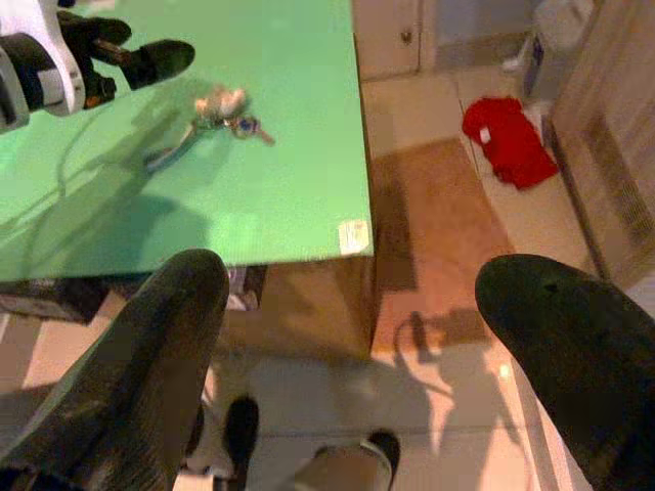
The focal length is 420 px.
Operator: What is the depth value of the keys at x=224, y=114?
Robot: Depth: 40.7 cm.
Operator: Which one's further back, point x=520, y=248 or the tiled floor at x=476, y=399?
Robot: Point x=520, y=248 is farther.
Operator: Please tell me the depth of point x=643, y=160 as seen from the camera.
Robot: Estimated at 60.4 cm.
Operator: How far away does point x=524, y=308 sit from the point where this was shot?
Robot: Its depth is about 8.4 cm.
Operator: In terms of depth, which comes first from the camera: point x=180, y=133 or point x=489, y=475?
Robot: Pretty sure it's point x=180, y=133.
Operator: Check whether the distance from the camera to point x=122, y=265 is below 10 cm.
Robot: no
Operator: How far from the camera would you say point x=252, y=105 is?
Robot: The camera is 42.4 cm from point x=252, y=105.
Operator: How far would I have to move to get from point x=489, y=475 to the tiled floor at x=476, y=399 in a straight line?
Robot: I'd say 11.8 cm.
